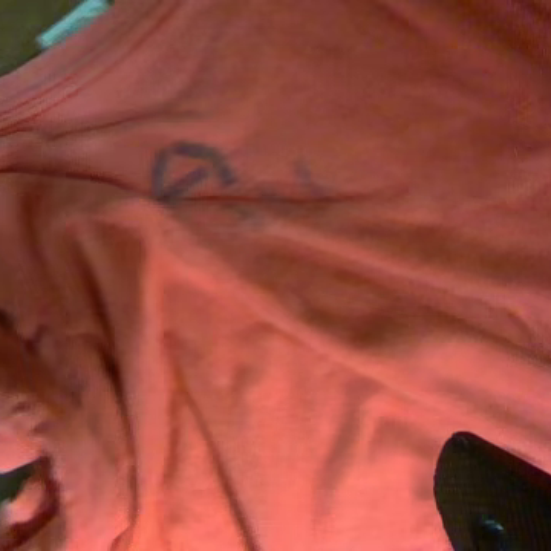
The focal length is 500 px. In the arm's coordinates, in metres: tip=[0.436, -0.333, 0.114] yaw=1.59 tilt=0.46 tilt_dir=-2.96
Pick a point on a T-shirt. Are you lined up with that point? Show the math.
T-shirt: at (290, 238)
Spot straight below the gripper: (230, 362)
Offset right in the picture ≈ 0.025 m
Offset up in the picture ≈ 0.053 m
Picture right, in the arm's axes = (cos(yaw), sin(yaw)) = (cos(1.59), sin(1.59)) = (-0.019, 1.000)
Picture up, in the arm's axes = (-sin(yaw), cos(yaw)) = (-1.000, -0.019)
Move = offset right × picture right + offset up × picture up = 0.025 × (-0.019, 1.000) + 0.053 × (-1.000, -0.019) = (-0.053, 0.024) m
Target = tip + move = (0.436, -0.333) + (-0.053, 0.024) = (0.383, -0.309) m
Distance to move = √((-0.053)² + 0.024²) = 0.058 m
Lined up (within 0.02 m)? 0.058 ≥ 0.02, so no
